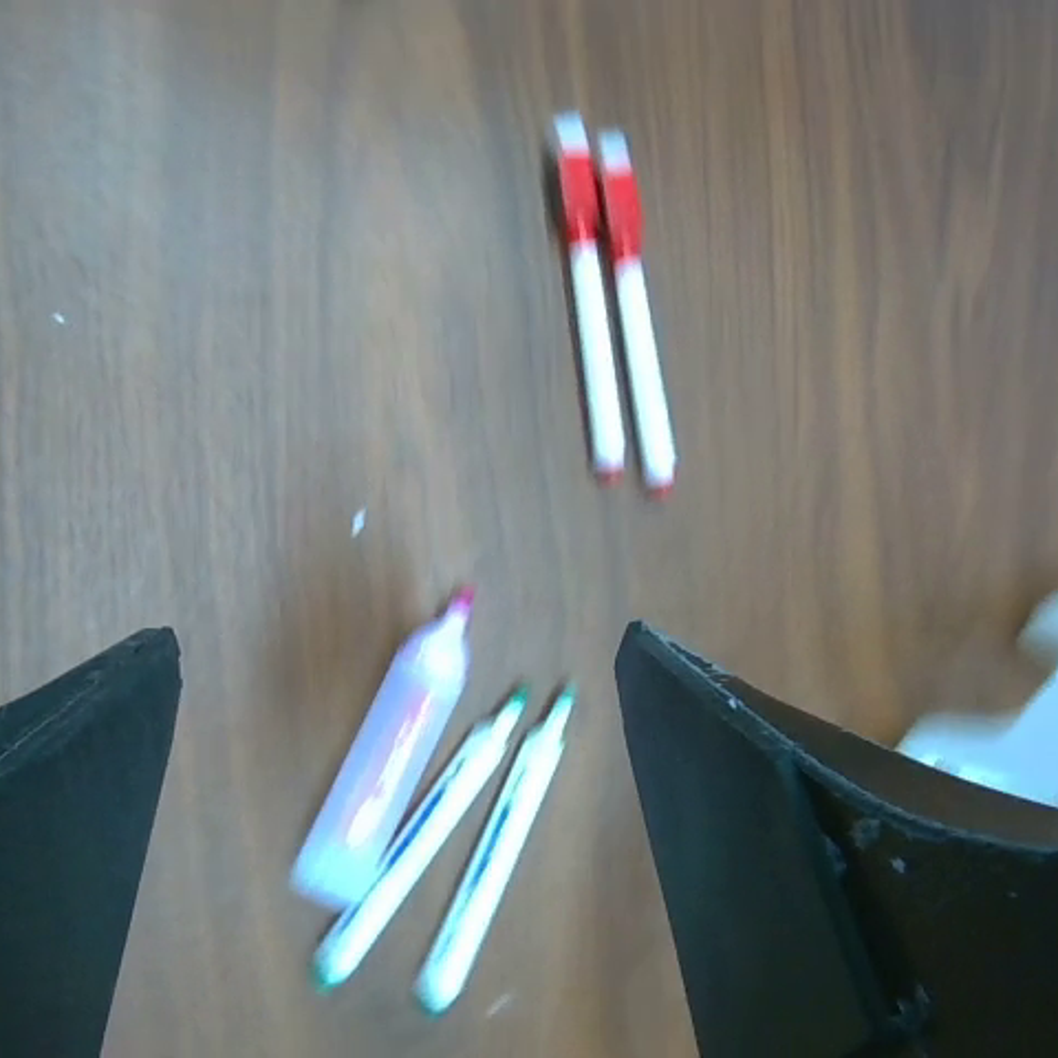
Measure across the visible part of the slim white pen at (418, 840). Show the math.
Real span ≈ 11.5 cm
Opposite edges: (317, 984), (526, 689)
Span in the image = √((526 − 317)² + (984 − 689)²) = 362 px
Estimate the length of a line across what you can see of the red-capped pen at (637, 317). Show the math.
Real span ≈ 12.1 cm
Opposite edges: (611, 130), (663, 495)
Span in the image = √((663 − 611)² + (495 − 130)²) = 369 px
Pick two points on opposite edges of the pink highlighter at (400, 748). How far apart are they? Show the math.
Real span ≈ 2.2 cm
Opposite edges: (360, 729), (425, 760)
Span in the image = √((425 − 360)² + (760 − 729)²) = 72 px
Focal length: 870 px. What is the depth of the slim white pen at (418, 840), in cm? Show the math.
Distance = focal length × real span ÷ span in the image = 870 × 11.5 ÷ 362 = 27.6 cm
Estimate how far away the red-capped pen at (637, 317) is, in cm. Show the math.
Distance = focal length × real span ÷ span in the image = 870 × 12.1 ÷ 369 = 28.5 cm
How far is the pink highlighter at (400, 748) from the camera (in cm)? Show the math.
Distance = focal length × real span ÷ span in the image = 870 × 2.2 ÷ 72 = 26.6 cm
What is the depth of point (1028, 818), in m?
0.068
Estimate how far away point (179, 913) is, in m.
0.269
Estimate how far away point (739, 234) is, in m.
0.290
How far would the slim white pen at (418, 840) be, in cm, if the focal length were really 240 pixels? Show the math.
Distance = focal length × real span ÷ span in the image = 240 × 11.5 ÷ 362 = 7.6 cm
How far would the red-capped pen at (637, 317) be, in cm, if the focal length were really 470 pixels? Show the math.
Distance = focal length × real span ÷ span in the image = 470 × 12.1 ÷ 369 = 15.4 cm
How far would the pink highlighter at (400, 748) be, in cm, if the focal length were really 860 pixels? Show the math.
Distance = focal length × real span ÷ span in the image = 860 × 2.2 ÷ 72 = 26.3 cm
